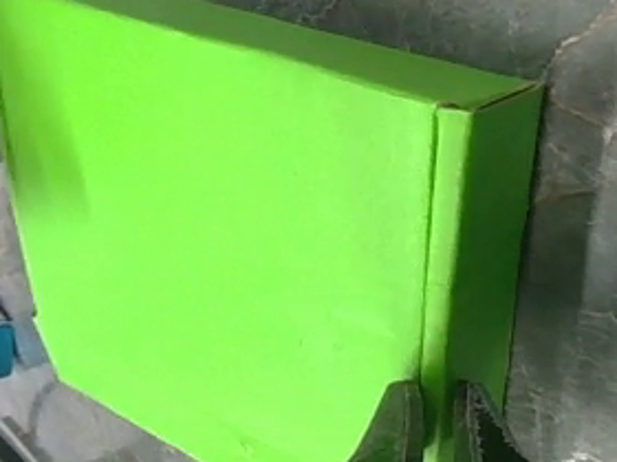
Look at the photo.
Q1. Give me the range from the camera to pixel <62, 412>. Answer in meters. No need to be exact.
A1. 0.44 meters

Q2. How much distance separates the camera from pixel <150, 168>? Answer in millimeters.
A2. 176 millimeters

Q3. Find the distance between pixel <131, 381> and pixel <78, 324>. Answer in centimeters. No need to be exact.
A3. 2 centimeters

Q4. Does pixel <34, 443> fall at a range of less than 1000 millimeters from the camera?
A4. yes

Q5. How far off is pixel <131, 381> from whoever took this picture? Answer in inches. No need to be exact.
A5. 8 inches

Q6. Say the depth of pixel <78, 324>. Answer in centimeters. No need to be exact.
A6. 22 centimeters

